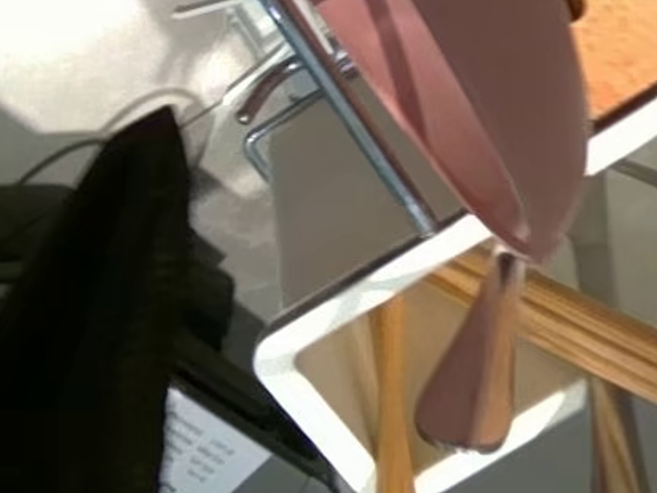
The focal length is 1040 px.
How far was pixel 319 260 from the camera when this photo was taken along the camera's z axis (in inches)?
11.97

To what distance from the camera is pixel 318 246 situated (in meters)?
0.311

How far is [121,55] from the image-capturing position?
82.1 centimetres

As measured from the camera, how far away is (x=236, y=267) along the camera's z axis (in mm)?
875

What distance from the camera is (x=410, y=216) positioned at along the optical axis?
11.29 inches

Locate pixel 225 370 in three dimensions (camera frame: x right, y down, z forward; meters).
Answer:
(-0.072, 0.086, 0.739)

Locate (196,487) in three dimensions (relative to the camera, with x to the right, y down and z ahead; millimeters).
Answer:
(-89, 162, 720)

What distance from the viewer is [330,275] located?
292 millimetres

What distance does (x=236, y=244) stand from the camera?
872 millimetres

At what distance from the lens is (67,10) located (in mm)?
807
